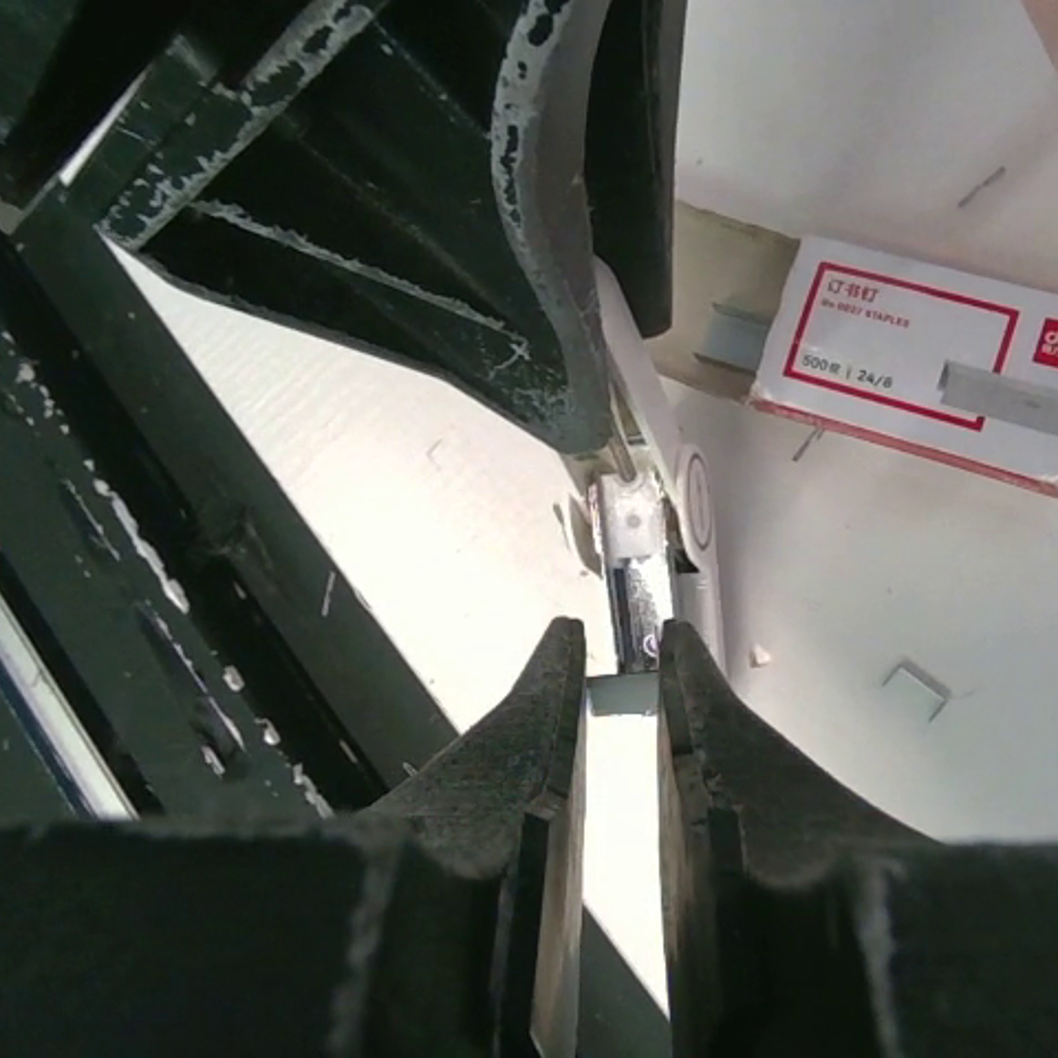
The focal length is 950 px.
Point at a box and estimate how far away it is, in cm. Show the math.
Location: (942, 362)
Edges: (909, 451), (963, 274)
Apparent size = sqrt((963 - 909)^2 + (451 - 274)^2) = 185 px
True size: about 3.9 cm
Depth = focal length * true size / apparent size = 950 * 3.9 / 185 = 20.0 cm
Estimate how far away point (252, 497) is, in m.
0.256
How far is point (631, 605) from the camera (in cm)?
16.6
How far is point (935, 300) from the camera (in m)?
0.197
